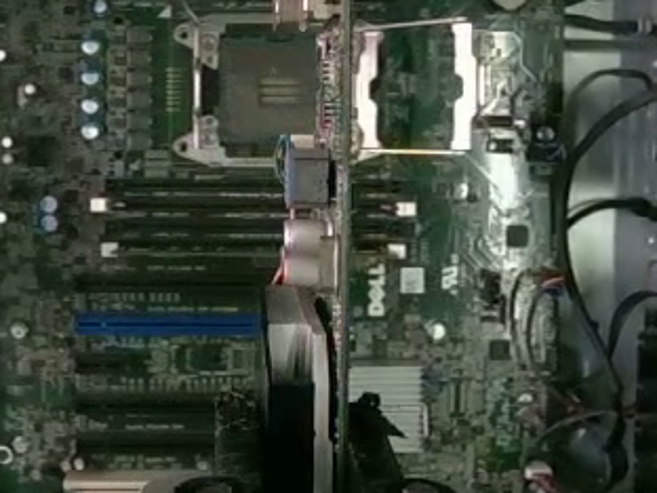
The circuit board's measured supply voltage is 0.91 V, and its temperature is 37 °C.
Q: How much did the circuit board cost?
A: I can't tell that from the photo.
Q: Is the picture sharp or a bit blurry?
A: A bit blurry, with low detail.
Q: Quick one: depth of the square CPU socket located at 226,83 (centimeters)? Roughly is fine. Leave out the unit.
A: 40
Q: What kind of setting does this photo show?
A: It shows computer hardware up close, with a circuit board full of electronic parts and some cables at the side.
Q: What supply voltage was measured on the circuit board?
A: 0.91 V
